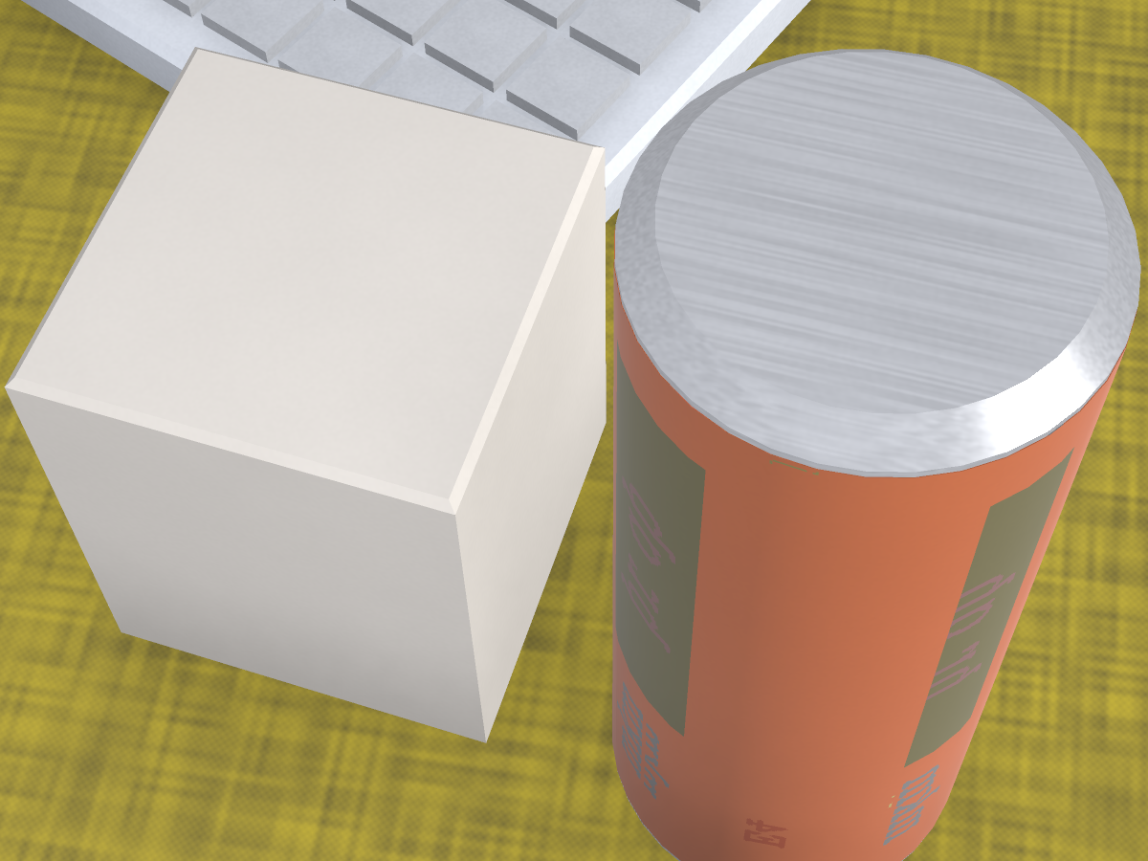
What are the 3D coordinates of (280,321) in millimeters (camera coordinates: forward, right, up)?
(266, -39, 14)

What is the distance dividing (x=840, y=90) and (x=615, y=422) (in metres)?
0.045

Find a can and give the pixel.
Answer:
(843, 438)

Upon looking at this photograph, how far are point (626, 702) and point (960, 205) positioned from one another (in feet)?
0.336

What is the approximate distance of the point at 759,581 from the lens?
21.5cm

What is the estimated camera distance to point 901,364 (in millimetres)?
192

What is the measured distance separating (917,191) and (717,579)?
0.048 metres

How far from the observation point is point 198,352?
26.4 centimetres

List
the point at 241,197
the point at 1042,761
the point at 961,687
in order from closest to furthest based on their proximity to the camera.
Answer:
1. the point at 961,687
2. the point at 241,197
3. the point at 1042,761

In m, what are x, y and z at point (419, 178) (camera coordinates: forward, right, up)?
(0.278, -0.021, 0.035)

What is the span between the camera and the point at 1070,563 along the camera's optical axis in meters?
0.331

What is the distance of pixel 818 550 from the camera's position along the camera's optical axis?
20.5cm

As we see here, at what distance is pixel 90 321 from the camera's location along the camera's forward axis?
26.6 cm

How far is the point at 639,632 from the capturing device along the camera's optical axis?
252 mm

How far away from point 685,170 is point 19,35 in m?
0.230

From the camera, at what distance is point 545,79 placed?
0.364m

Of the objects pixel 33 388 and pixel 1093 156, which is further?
pixel 33 388

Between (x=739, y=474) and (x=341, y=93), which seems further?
(x=341, y=93)
